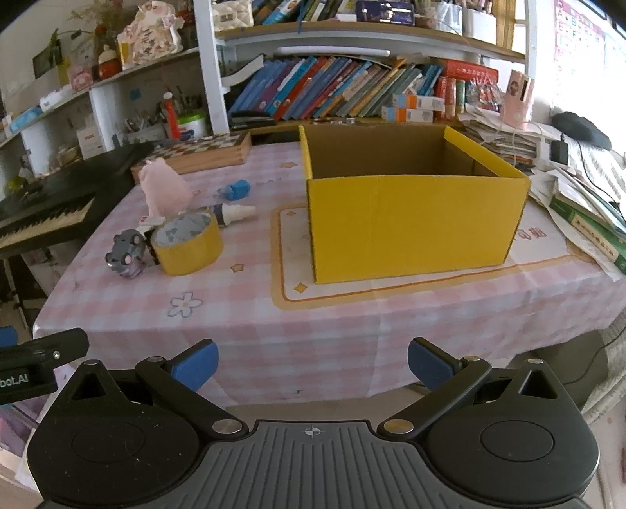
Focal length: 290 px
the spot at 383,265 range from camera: 0.30 meters.
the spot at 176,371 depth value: 0.09 meters.
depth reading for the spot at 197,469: 0.04 meters.
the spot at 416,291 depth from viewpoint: 0.29 meters.
